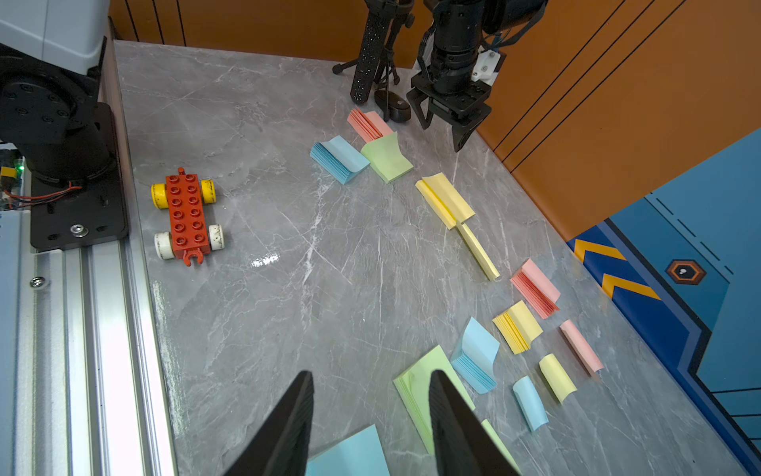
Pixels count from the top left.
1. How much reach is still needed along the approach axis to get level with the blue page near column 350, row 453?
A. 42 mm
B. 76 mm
B. 76 mm
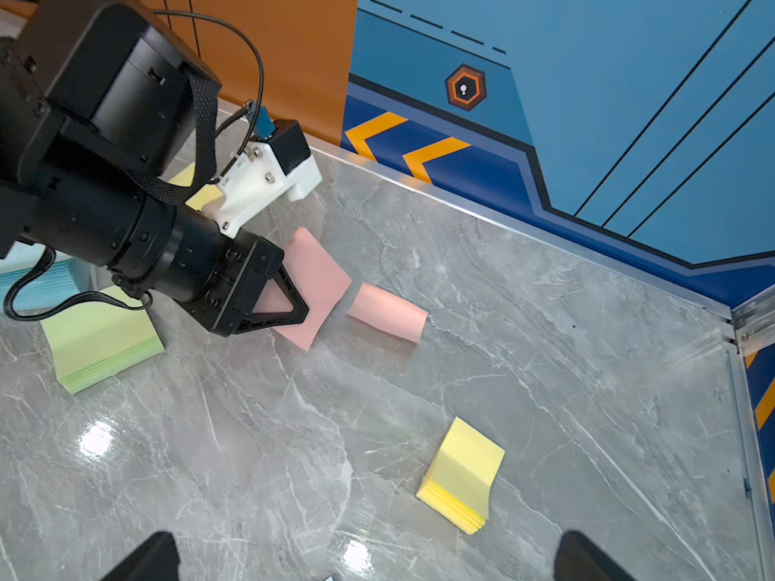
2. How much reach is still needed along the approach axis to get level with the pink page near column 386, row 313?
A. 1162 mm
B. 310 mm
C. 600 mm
B. 310 mm
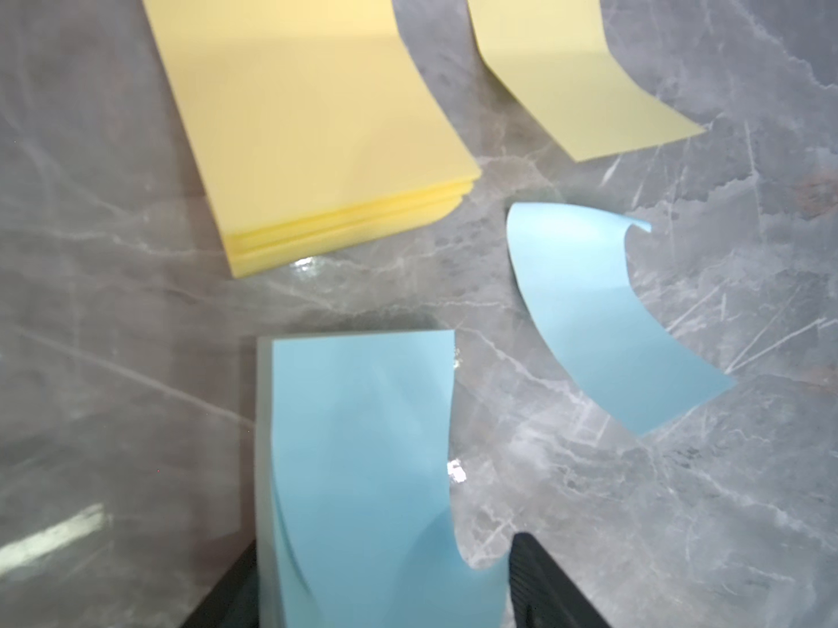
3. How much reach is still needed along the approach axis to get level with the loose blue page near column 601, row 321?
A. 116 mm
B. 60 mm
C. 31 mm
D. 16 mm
B. 60 mm
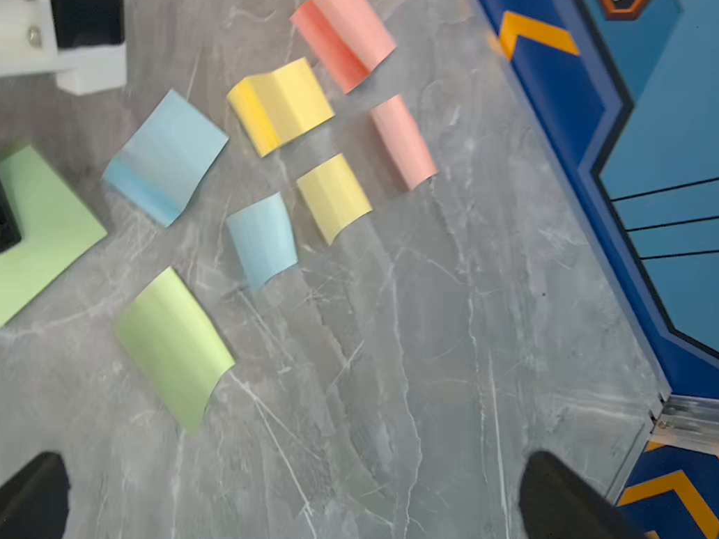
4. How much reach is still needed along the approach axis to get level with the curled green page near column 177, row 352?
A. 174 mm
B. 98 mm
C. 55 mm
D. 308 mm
A. 174 mm
